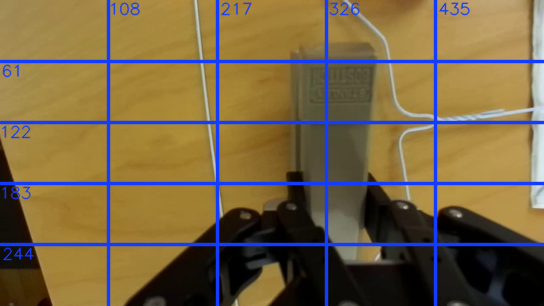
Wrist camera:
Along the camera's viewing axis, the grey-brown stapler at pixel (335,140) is 13.9 cm out.
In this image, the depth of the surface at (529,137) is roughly 19.6 cm.
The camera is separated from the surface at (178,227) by 21.6 cm.
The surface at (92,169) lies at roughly 22.2 cm from the camera.
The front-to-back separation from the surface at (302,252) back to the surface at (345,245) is 6.2 cm.
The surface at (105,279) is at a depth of 22.2 cm.
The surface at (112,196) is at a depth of 22.0 cm.
